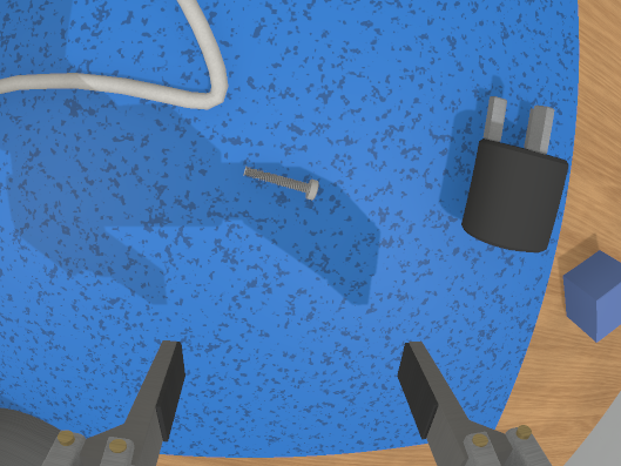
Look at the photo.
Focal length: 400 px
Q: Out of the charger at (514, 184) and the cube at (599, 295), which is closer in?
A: the charger
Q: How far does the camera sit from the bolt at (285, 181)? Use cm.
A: 14.6 cm
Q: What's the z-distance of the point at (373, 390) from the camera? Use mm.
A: 192 mm
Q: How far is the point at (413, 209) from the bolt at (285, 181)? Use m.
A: 0.055 m
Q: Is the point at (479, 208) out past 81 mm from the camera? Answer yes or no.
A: yes
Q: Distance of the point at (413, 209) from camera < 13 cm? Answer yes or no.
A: no
